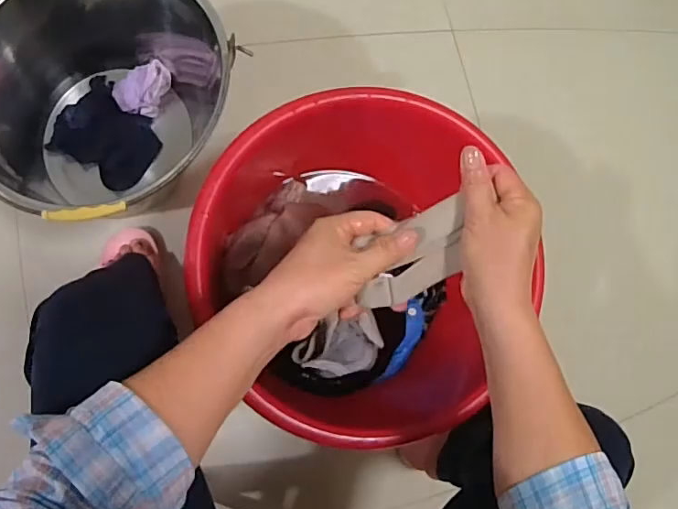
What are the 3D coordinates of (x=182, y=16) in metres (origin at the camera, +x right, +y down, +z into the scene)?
(-0.184, -0.276, 0.599)

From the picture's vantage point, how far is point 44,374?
1.208 feet

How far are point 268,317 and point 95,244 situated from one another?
528mm

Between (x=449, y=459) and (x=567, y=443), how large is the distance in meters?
0.448

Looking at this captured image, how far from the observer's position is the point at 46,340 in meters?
0.371

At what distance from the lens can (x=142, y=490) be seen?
1.018ft

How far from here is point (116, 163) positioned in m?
0.806

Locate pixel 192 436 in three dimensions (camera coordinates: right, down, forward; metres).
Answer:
(-0.095, 0.120, 0.345)

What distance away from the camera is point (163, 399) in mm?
340

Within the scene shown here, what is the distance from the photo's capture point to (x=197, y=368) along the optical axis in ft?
1.172

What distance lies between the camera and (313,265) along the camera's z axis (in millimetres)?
399

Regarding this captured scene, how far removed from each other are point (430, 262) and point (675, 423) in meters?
1.078

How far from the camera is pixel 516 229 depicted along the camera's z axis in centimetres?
38.8

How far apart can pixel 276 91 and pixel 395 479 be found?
2.196ft

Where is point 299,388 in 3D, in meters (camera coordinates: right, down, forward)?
(-0.047, 0.163, 0.672)

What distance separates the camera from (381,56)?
3.172 ft
